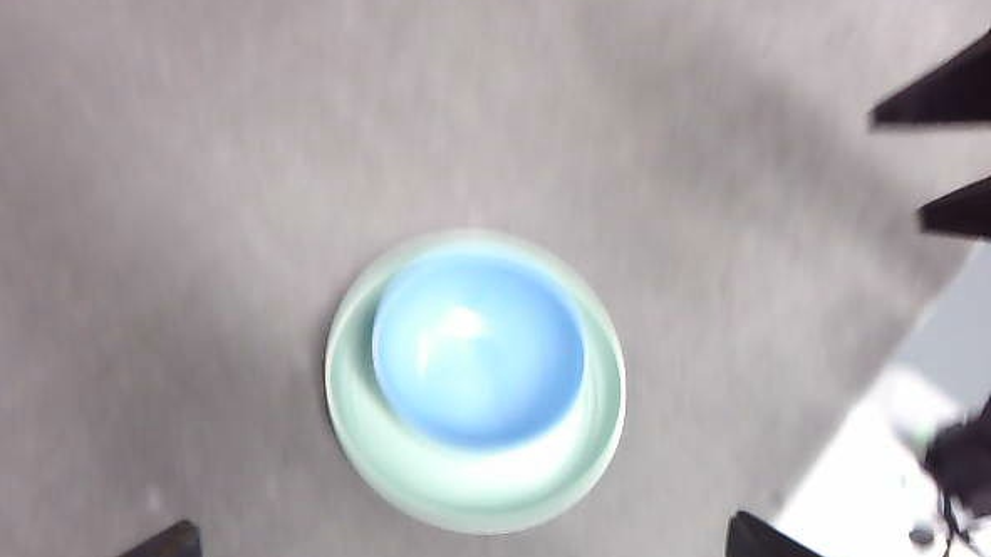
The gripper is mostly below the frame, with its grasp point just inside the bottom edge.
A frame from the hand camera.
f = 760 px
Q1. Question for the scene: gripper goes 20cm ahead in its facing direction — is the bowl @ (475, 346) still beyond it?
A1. yep

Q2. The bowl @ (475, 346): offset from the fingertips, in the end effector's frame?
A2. 0.5cm to the right / 11.1cm down / 39.9cm forward

